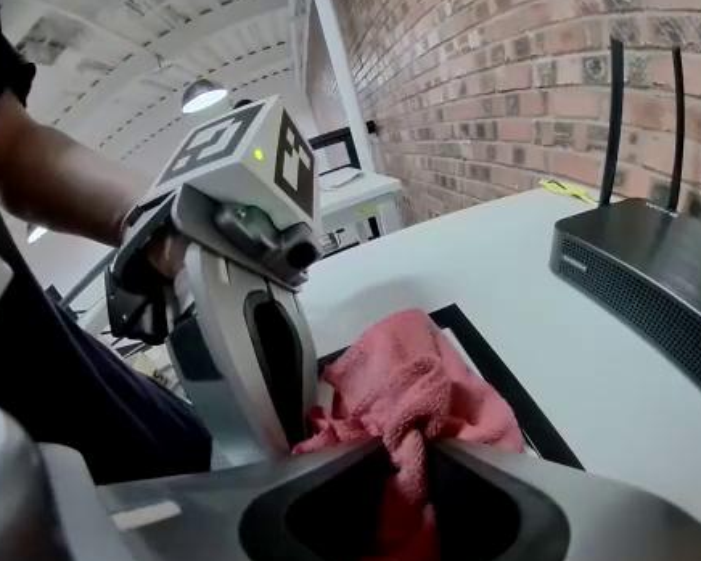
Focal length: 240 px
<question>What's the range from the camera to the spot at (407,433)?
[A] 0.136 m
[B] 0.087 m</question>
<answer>[B]</answer>
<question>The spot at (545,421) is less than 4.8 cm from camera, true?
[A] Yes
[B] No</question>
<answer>[B]</answer>
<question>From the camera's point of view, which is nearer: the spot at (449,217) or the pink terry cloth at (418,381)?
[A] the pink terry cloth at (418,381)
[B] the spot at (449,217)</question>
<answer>[A]</answer>
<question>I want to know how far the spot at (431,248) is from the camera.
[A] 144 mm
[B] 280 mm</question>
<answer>[B]</answer>
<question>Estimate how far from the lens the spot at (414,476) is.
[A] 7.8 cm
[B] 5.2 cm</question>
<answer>[A]</answer>
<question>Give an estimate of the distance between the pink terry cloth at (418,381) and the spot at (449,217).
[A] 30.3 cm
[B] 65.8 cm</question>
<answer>[A]</answer>
